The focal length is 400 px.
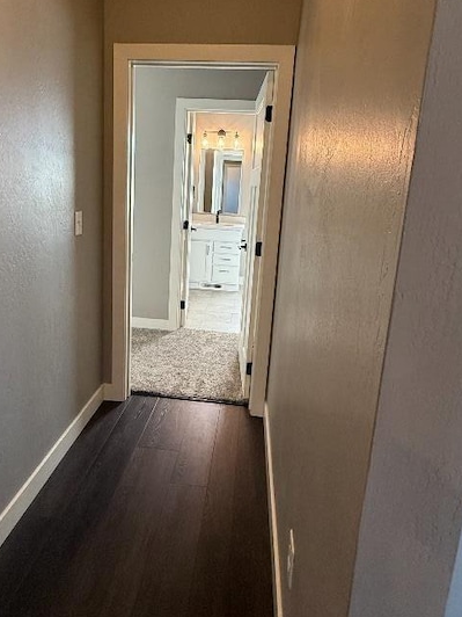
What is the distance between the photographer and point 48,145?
1.58 meters

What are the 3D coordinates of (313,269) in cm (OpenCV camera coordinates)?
(23, -12, 116)

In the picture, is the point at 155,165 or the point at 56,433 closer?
the point at 56,433

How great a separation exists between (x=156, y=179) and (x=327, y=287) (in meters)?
2.91

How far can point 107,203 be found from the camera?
89.5 inches

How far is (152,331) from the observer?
384cm

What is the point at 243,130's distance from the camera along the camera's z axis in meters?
4.76

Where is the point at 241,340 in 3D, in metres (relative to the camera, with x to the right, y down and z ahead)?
(0.07, 0.23, 3.25)

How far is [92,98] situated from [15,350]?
1.35 m

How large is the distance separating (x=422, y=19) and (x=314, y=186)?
785 millimetres

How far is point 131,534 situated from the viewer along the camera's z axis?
1.71 meters

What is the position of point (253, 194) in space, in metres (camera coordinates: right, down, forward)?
(0.15, -0.84, 2.80)

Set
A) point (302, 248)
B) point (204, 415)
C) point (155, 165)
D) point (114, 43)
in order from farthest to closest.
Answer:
point (155, 165), point (204, 415), point (114, 43), point (302, 248)

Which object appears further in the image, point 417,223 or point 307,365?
point 307,365

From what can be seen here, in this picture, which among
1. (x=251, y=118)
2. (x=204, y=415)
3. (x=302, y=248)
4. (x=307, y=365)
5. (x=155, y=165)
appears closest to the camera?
(x=307, y=365)

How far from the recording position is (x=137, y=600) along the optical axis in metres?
1.46

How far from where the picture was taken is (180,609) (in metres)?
1.45

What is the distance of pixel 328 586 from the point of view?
2.55ft

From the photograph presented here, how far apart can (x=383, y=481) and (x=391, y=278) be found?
0.28 m

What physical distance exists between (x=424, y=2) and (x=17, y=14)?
4.88 ft

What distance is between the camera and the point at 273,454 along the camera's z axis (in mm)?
1919

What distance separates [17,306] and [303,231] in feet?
3.75
